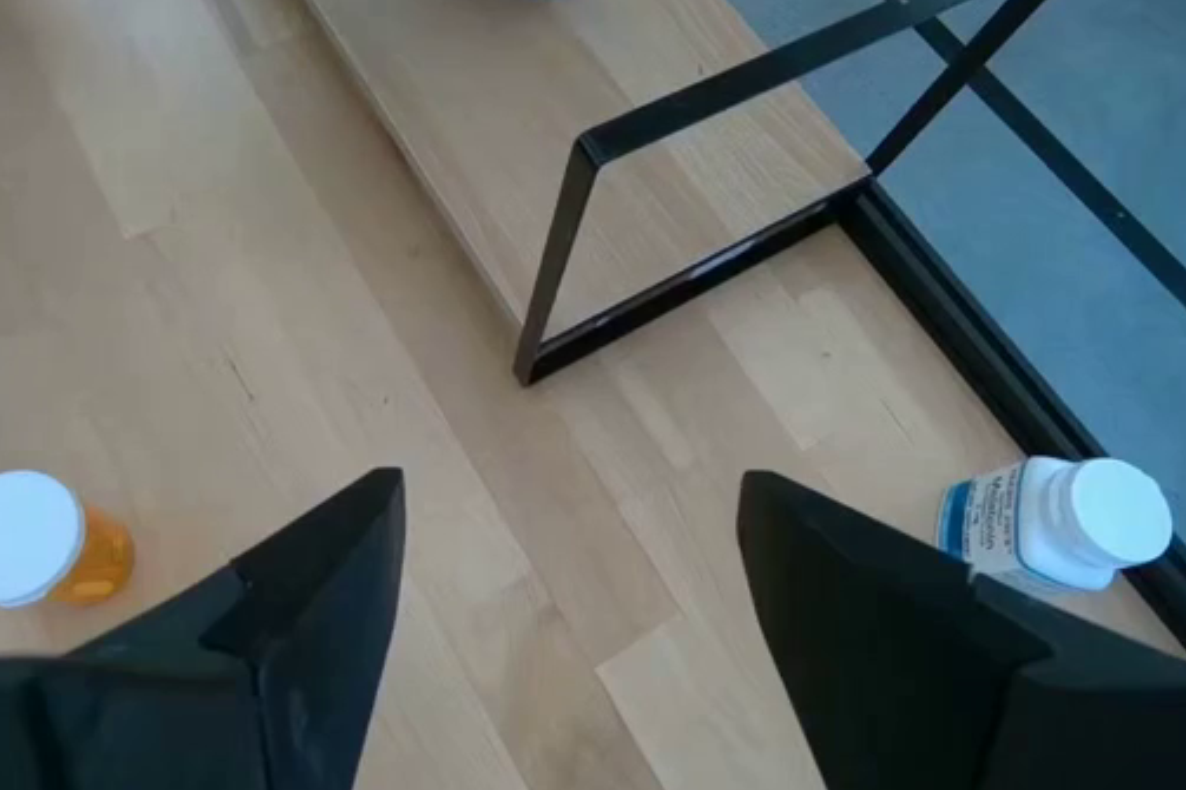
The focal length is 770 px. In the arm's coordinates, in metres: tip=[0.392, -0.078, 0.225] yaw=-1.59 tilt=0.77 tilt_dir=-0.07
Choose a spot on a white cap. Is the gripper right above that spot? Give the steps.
White cap: pixel (20, 538)
Where the gripper would land: (490, 645)
Offset right in the image ≈ -0.166 m
Offset up in the image ≈ 0.027 m
Image right, in the arm's axes = (cos(yaw), sin(yaw)) = (cos(-1.59), sin(-1.59)) = (-0.019, -1.000)
Image up, in the arm's axes = (-sin(yaw), cos(yaw)) = (1.000, -0.019)
Move = offset right · image right + offset up · image up = -0.166 · (-0.019, -1.000) + 0.027 · (1.000, -0.019) = (0.030, 0.165) m
Goal = tip + move = (0.392, -0.078) + (0.030, 0.165) = (0.422, 0.087) m
Distance to move = √(0.030² + 0.165²) = 0.168 m
Lined up (within 0.02 m)? 0.168 ≥ 0.02, so no
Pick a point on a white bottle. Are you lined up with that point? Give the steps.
White bottle: pixel (1055, 527)
Where the gripper would land: (490, 645)
Offset right in the image ≈ 0.213 m
Offset up in the image ≈ 0.039 m
Image right, in the arm's axes = (cos(yaw), sin(yaw)) = (cos(-1.59), sin(-1.59)) = (-0.019, -1.000)
Image up, in the arm's axes = (-sin(yaw), cos(yaw)) = (1.000, -0.019)
Move = offset right · image right + offset up · image up = 0.213 · (-0.019, -1.000) + 0.039 · (1.000, -0.019) = (0.035, -0.214) m
Goal = tip + move = (0.392, -0.078) + (0.035, -0.214) = (0.427, -0.292) m
Distance to move = √(0.035² + (-0.214)²) = 0.217 m
Lined up (within 0.02 m)? 0.217 ≥ 0.02, so no
